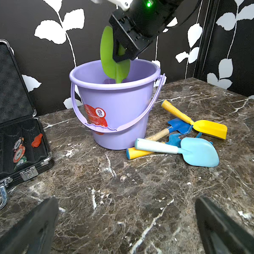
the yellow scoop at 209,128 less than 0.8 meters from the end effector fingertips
Yes.

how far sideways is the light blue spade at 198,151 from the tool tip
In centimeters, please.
Right by 18.0 centimeters.

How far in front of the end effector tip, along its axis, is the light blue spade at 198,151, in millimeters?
220 millimeters.

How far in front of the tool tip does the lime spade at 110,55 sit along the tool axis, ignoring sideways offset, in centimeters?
27.0 centimeters.

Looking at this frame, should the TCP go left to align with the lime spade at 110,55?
Yes.

